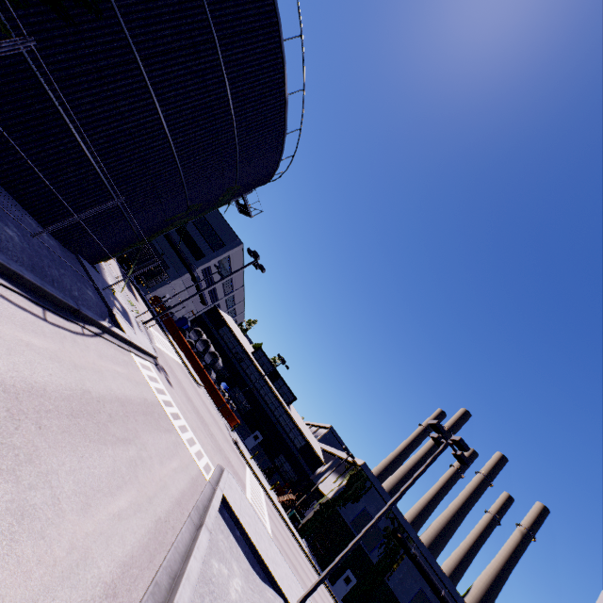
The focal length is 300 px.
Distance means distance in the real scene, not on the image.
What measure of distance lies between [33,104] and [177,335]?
32.1 metres

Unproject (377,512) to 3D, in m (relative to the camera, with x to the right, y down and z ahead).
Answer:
(9.02, 25.03, 35.84)

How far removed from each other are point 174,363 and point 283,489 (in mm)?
27059

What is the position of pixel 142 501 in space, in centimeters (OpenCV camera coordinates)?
(-339, 427, 644)

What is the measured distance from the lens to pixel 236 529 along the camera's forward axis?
12.8 meters

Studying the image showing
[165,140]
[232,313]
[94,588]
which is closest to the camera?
[94,588]

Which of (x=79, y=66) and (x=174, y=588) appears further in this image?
(x=79, y=66)

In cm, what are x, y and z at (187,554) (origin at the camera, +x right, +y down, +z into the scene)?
(-248, 554, 660)

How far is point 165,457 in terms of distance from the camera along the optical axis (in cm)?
945

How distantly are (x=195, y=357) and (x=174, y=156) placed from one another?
29474 millimetres

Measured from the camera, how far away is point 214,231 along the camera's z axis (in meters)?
44.4

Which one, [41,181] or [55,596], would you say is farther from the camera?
[41,181]

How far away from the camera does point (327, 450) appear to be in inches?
2024

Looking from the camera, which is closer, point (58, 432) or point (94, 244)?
point (58, 432)

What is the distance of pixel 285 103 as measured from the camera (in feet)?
49.2

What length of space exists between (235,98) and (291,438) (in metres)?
43.7

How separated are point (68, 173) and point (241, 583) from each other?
1549cm

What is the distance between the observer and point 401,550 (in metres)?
34.9

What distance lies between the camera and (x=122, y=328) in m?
13.9

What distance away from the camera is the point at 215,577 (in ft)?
26.4

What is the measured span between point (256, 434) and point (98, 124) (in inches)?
1759

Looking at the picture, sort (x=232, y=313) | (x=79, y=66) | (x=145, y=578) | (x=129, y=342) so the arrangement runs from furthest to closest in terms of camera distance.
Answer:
(x=232, y=313) → (x=129, y=342) → (x=79, y=66) → (x=145, y=578)

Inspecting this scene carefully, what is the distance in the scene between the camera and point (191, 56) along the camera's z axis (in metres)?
11.5
